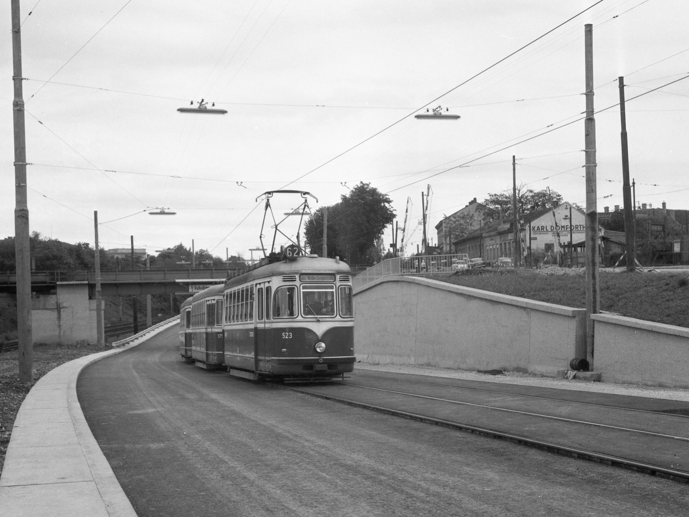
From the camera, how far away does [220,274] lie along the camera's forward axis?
73.4 m

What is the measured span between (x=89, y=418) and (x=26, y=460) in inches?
185

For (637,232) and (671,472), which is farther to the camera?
(637,232)

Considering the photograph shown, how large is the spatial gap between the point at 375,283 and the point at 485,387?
19891mm

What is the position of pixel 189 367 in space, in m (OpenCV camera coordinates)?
(-6.53, 4.58, 32.54)

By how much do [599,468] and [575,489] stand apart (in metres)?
1.02

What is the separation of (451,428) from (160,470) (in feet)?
13.5

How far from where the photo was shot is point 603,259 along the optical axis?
53391 millimetres

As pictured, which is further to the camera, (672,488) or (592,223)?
(592,223)

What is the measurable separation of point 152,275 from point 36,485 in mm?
64727

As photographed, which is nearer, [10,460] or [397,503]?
[397,503]

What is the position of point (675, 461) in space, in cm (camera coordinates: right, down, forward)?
(332, 204, 776)

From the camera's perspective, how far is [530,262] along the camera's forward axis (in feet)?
185

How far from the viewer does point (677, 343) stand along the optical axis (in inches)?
641

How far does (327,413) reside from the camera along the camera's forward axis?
498 inches

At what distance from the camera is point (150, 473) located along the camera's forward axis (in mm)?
7955

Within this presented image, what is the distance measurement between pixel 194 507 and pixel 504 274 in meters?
30.1

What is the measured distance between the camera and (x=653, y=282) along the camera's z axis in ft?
77.8

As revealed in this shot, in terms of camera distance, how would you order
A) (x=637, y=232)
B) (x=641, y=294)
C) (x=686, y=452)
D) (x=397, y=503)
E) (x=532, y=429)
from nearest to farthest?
(x=397, y=503)
(x=686, y=452)
(x=532, y=429)
(x=641, y=294)
(x=637, y=232)

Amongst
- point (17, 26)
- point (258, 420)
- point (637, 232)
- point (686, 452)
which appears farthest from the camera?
point (637, 232)

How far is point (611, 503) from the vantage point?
20.3ft

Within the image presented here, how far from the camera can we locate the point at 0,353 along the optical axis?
48424mm

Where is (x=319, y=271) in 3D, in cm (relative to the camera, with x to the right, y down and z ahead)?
(-62, 31, 1888)
